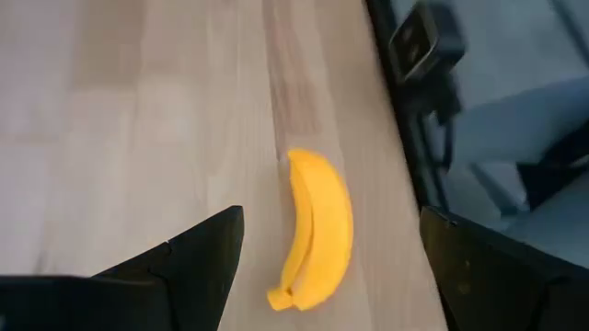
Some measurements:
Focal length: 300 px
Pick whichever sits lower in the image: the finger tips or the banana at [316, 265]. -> The banana at [316, 265]
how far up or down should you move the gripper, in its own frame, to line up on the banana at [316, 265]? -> 3.7 centimeters down
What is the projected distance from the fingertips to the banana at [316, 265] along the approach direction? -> 2.2 centimeters
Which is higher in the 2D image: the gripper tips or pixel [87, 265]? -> The gripper tips
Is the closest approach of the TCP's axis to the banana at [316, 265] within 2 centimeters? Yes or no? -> No
